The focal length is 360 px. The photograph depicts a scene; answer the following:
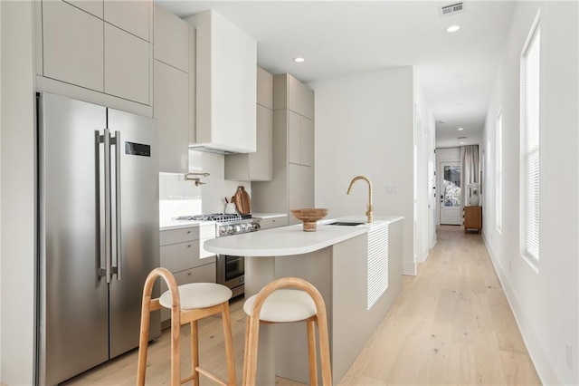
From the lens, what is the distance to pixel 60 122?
2.07 metres

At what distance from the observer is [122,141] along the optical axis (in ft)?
7.87

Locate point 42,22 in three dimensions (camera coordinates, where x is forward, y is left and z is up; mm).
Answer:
(2053, 1400, 968)

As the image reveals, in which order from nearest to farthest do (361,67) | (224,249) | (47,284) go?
(224,249) < (47,284) < (361,67)

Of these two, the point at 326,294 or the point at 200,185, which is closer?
the point at 326,294

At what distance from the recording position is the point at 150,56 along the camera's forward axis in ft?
9.08

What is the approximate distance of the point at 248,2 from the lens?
10.5ft

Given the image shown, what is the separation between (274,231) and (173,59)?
1.91 m

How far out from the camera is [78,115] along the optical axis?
7.06 ft

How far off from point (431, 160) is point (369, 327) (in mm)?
6006

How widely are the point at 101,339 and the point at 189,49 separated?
254 cm

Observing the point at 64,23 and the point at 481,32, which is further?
the point at 481,32

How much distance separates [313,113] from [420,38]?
1.97 m

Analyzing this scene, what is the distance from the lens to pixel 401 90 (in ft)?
16.2

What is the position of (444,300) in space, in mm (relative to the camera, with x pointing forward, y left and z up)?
(3717, -1595, -1102)

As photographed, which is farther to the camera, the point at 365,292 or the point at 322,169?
the point at 322,169

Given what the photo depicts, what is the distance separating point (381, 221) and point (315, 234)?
129cm

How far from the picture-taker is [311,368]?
1552 mm

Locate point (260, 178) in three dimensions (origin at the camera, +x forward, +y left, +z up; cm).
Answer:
(454, 37, 19)

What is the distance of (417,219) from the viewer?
5.53 metres

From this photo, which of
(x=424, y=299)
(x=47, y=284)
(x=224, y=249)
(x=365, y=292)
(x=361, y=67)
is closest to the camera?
(x=224, y=249)

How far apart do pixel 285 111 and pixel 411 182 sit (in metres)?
1.92

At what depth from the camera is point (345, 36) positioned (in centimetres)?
389
